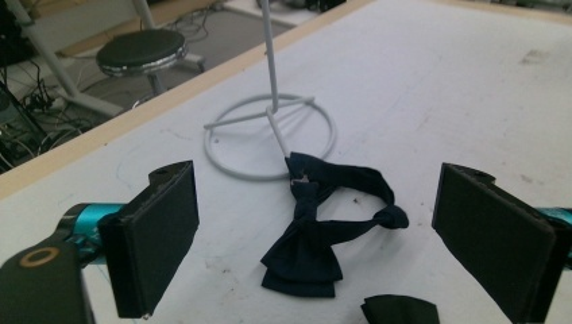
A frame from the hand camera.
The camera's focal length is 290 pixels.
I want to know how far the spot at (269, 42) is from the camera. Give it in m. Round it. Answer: 0.24 meters.
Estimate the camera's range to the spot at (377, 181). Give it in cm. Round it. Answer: 24 centimeters.
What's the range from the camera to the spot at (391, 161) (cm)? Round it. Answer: 27 centimeters.
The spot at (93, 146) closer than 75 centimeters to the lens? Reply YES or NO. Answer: YES.
